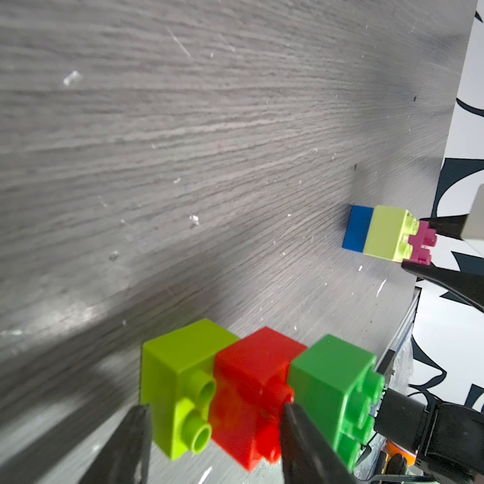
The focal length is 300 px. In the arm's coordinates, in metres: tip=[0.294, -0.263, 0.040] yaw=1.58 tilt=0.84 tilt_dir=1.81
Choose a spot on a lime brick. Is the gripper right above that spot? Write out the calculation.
Lime brick: at (180, 366)
Where the gripper would land: (209, 422)
Offset right in the picture ≈ -0.006 m
Offset up in the picture ≈ 0.020 m
Picture right, in the arm's axes = (cos(yaw), sin(yaw)) = (cos(1.58), sin(1.58)) = (-0.009, 1.000)
Picture up, in the arm's axes = (-sin(yaw), cos(yaw)) = (-1.000, -0.009)
Move = offset right × picture right + offset up × picture up = -0.006 × (-0.009, 1.000) + 0.020 × (-1.000, -0.009) = (-0.020, -0.006) m
Target = tip + move = (0.294, -0.263) + (-0.020, -0.006) = (0.274, -0.269) m
Distance to move = √((-0.020)² + (-0.006)²) = 0.021 m
Lined up (within 0.02 m)? 0.021 ≥ 0.02, so no
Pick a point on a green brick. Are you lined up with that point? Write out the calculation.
Green brick: at (330, 371)
Where the gripper would land: (209, 422)
Offset right in the picture ≈ 0.029 m
Offset up in the picture ≈ 0.015 m
Picture right, in the arm's axes = (cos(yaw), sin(yaw)) = (cos(1.58), sin(1.58)) = (-0.009, 1.000)
Picture up, in the arm's axes = (-sin(yaw), cos(yaw)) = (-1.000, -0.009)
Move = offset right × picture right + offset up × picture up = 0.029 × (-0.009, 1.000) + 0.015 × (-1.000, -0.009) = (-0.015, 0.029) m
Target = tip + move = (0.294, -0.263) + (-0.015, 0.029) = (0.279, -0.234) m
Distance to move = √((-0.015)² + 0.029²) = 0.033 m
Lined up (within 0.02 m)? 0.033 ≥ 0.02, so no
